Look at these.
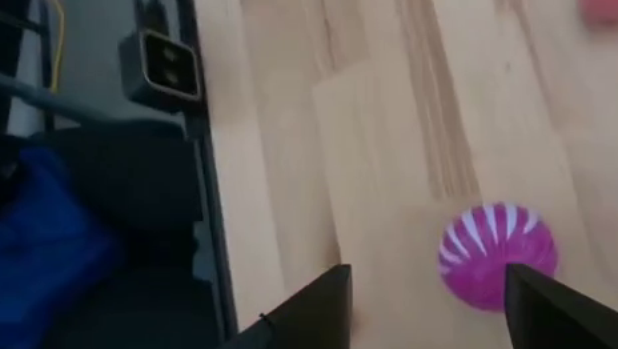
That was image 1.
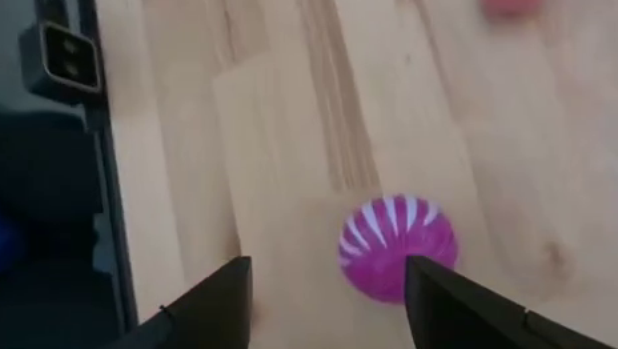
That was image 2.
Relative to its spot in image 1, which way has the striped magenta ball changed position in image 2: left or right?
left
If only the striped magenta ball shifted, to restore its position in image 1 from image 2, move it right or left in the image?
right
